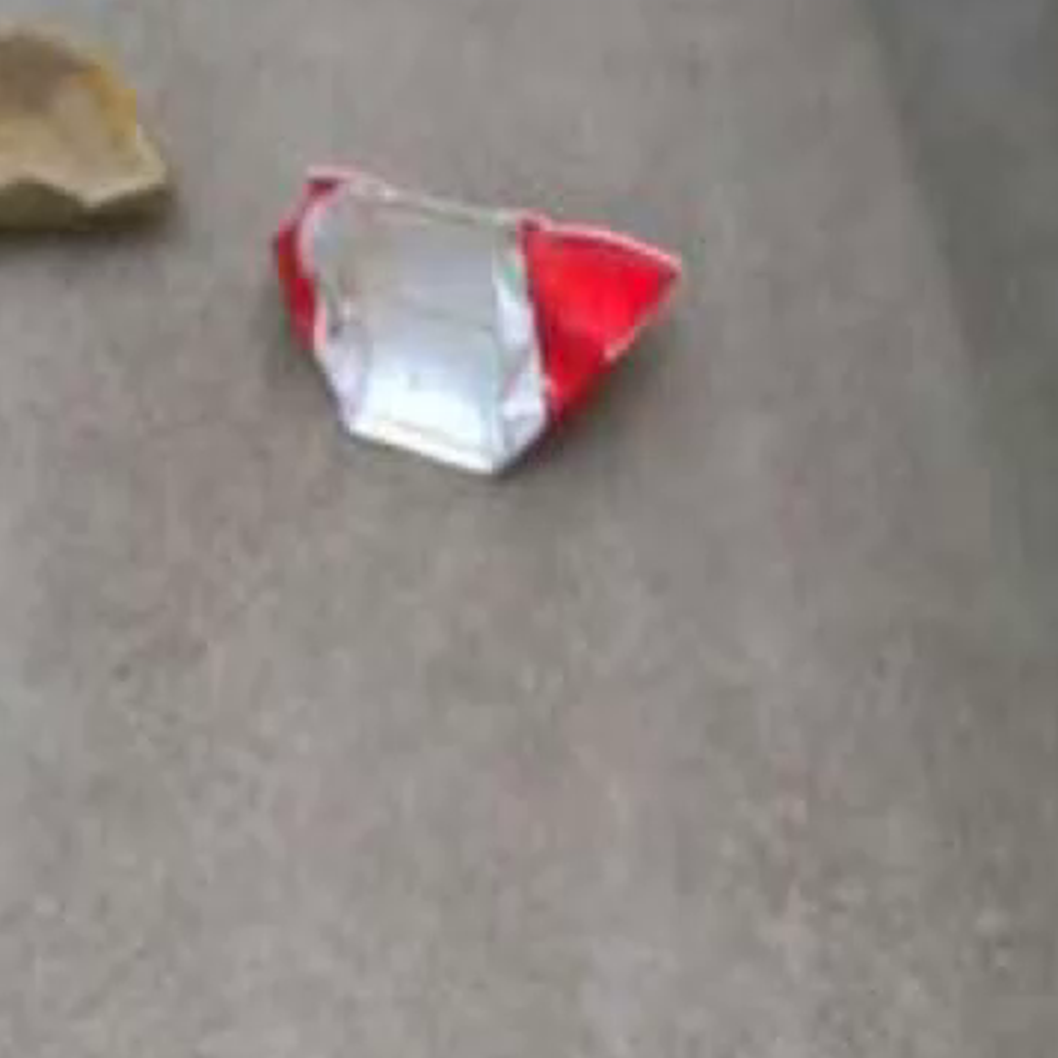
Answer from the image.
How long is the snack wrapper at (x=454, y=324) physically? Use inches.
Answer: 5.2 inches
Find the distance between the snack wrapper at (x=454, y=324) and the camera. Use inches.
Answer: 20.8 inches
